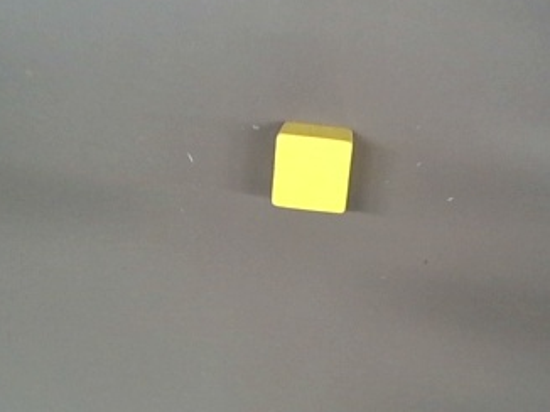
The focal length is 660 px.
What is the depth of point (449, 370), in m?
0.522
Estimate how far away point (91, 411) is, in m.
0.545
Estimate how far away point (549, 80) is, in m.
0.452
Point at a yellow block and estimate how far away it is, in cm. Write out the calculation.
Location: (311, 179)
Opposite edges: (275, 164), (349, 171)
Apparent span = sqrt((349 - 275)^2 + (171 - 164)^2) = 74 px
Real span: about 4.8 cm
Depth = focal length * real span / apparent span = 660 * 4.8 / 74 = 42.8 cm
